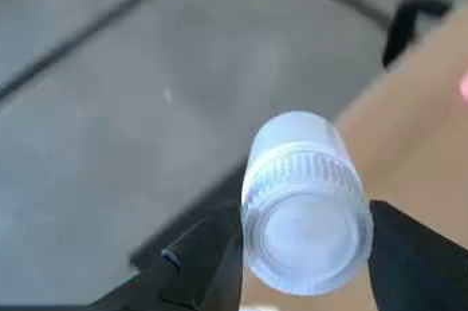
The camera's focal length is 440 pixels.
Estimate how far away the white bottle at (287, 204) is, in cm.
10.3
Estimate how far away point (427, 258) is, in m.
0.07
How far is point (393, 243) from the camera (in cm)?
8.6
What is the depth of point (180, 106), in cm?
151.7
